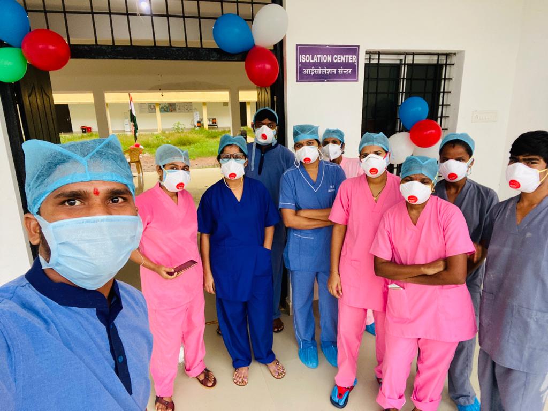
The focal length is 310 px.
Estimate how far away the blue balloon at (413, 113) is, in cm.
279.3
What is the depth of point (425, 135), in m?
2.65
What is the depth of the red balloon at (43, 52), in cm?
200.8
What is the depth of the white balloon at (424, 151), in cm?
285.5
